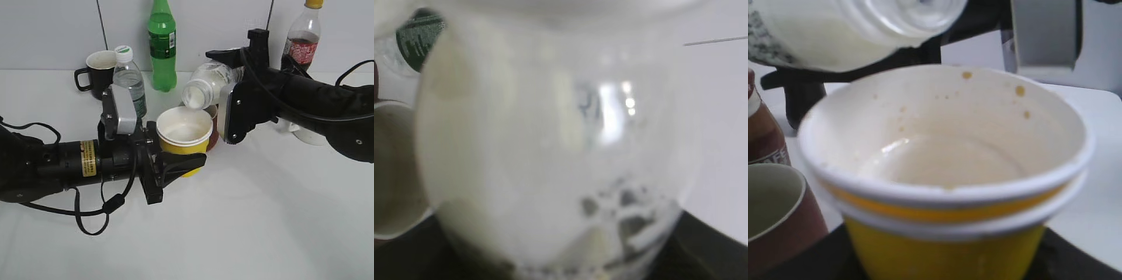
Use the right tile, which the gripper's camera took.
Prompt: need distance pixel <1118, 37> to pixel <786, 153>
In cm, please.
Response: Approx. 57 cm

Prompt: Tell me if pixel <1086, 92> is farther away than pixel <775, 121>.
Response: Yes

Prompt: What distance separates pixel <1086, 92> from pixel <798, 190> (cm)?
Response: Approx. 56 cm

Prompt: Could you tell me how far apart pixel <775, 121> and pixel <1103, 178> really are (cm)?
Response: Approx. 36 cm

